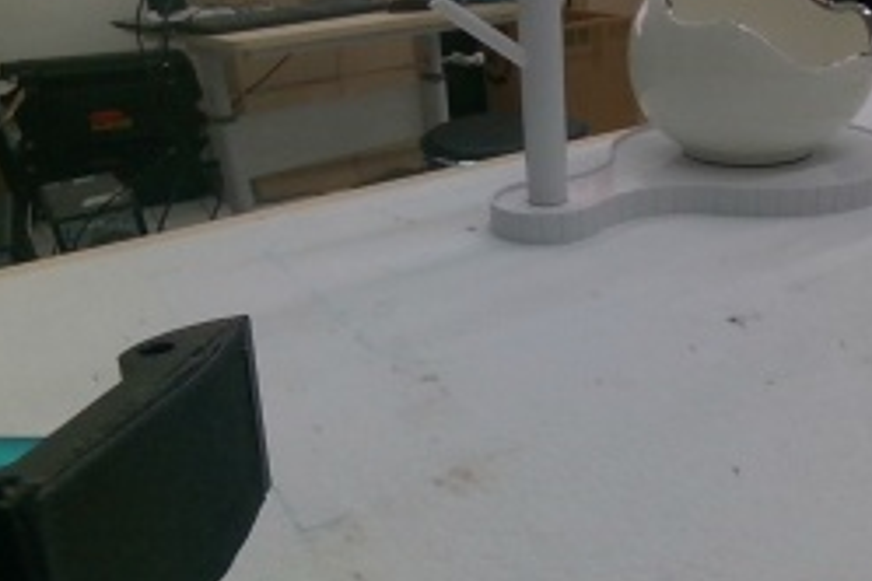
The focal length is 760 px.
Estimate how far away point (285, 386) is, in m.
0.263
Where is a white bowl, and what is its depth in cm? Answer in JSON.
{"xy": [754, 57], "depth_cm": 36.9}
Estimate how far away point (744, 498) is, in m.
0.201
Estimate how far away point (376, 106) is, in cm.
195.5
